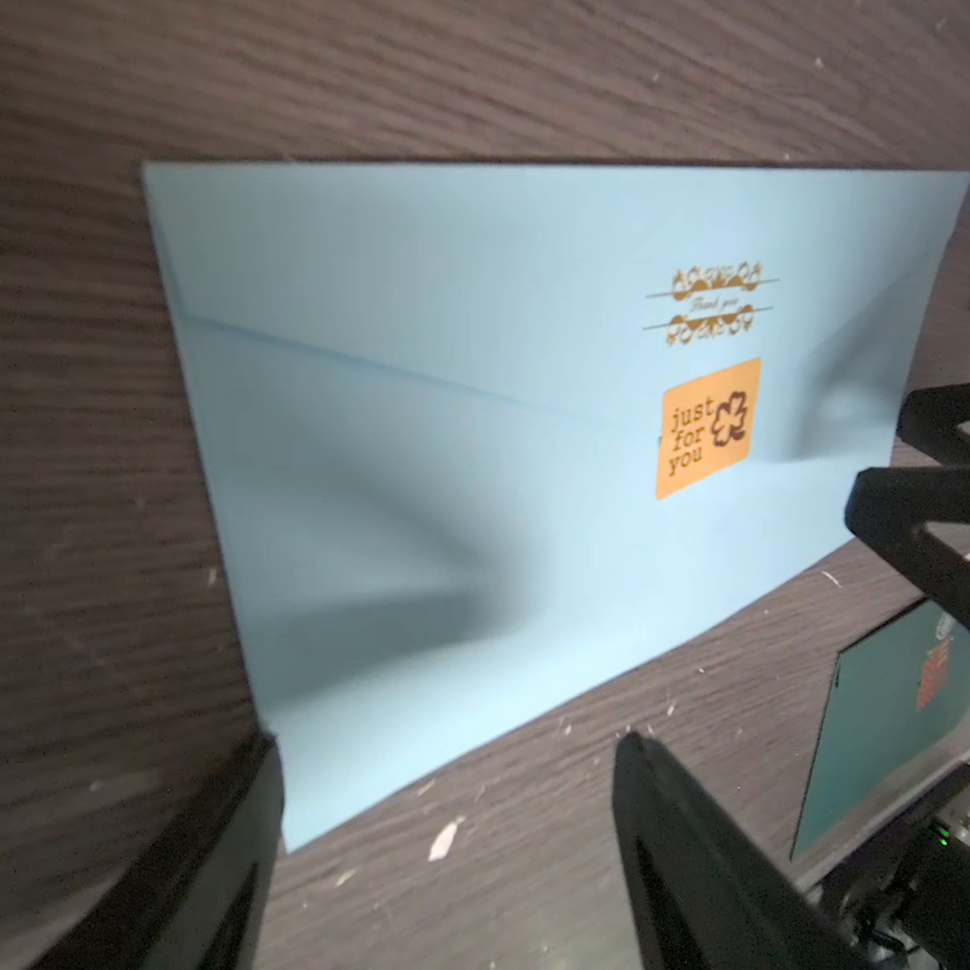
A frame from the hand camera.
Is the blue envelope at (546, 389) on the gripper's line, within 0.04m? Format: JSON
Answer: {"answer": false}
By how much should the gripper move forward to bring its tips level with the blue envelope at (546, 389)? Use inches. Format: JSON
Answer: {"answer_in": 1.5}
